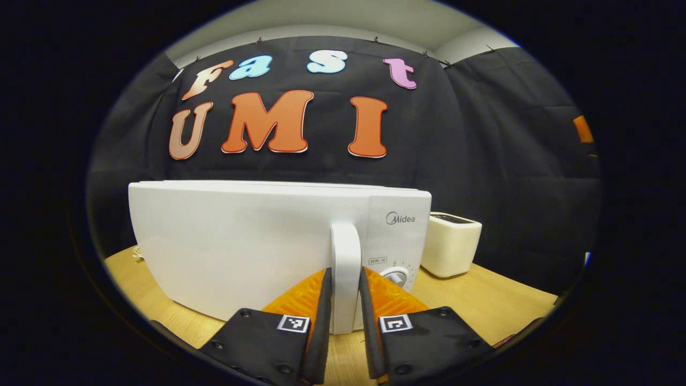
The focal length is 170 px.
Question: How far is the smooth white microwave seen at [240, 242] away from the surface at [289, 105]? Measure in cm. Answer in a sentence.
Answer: The actual distance between the smooth white microwave seen at [240, 242] and the surface at [289, 105] is close to 67.1 cm.

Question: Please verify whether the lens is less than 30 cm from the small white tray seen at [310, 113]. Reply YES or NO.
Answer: This image doesn't seem to have a small white tray in it.

